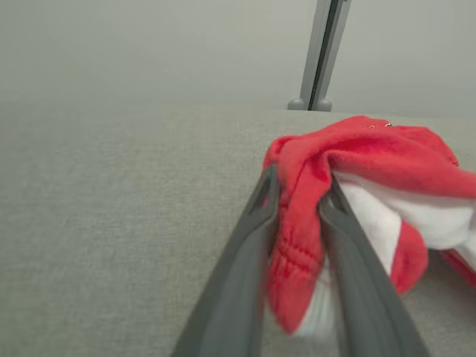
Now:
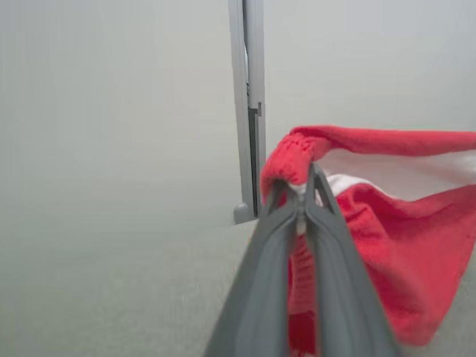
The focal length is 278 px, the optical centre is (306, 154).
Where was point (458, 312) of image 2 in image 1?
out of view
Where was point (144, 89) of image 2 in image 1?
out of view
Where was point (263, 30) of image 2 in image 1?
out of view
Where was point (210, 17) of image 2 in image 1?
out of view
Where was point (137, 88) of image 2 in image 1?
out of view
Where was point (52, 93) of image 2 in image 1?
out of view
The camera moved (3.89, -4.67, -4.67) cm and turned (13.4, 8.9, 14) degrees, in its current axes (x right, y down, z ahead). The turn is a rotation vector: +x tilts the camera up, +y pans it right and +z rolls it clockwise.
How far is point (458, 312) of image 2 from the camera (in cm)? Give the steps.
Match in image 1: out of view, so can't triangulate
Depth ~ 26.2 cm
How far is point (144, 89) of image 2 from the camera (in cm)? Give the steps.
Match in image 1: out of view, so can't triangulate
Depth ~ 55.7 cm
